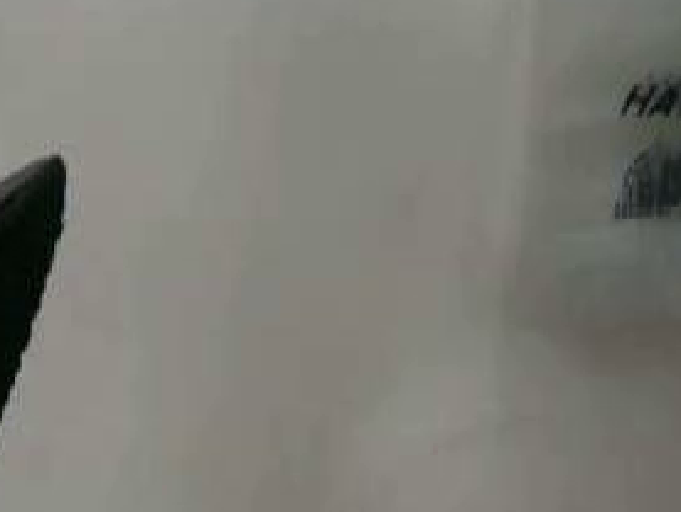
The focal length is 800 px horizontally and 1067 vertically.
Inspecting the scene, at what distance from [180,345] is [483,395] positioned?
219 millimetres

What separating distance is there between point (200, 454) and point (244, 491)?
0.04m

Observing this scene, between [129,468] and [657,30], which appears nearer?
[657,30]

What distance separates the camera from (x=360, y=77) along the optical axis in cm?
50.1

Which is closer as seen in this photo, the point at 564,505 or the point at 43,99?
the point at 43,99

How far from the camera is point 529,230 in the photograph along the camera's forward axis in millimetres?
509

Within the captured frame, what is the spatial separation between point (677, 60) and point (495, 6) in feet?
0.36

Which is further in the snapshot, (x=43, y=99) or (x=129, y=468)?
(x=129, y=468)

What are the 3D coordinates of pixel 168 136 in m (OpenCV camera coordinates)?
(-0.112, -0.058, 0.512)

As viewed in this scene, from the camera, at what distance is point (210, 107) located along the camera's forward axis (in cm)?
50.6

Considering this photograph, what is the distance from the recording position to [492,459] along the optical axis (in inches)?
23.93

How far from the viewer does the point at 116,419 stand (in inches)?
23.27

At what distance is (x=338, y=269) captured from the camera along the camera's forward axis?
21.58 inches

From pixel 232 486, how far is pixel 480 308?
8.40 inches

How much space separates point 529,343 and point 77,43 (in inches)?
13.48

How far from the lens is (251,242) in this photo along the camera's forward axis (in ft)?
1.77

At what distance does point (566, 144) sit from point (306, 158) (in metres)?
0.16

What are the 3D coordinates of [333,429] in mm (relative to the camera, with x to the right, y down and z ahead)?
(-6, 95, 596)

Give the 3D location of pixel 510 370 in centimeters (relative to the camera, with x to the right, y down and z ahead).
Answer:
(12.1, 6.1, 58.0)

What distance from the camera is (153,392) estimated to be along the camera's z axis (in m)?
0.58

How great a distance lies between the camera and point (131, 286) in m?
0.55
